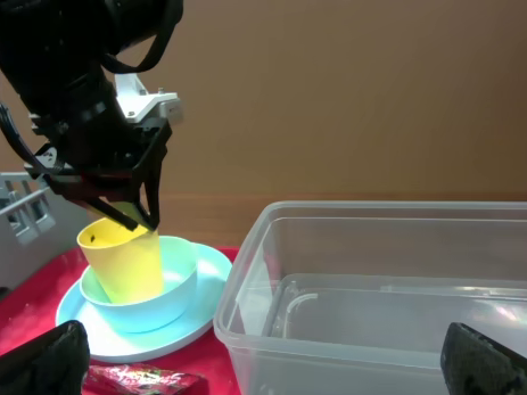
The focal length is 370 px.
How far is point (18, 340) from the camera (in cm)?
36.0
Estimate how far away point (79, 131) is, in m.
0.247
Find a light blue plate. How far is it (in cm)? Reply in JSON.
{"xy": [115, 347], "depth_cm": 32.9}
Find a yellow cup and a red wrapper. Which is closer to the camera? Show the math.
Yellow cup: at (121, 249), depth ~ 33.5 cm
Red wrapper: at (138, 379), depth ~ 28.9 cm
Comparison: 28.9 < 33.5
Closer: red wrapper
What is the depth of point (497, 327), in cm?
31.8
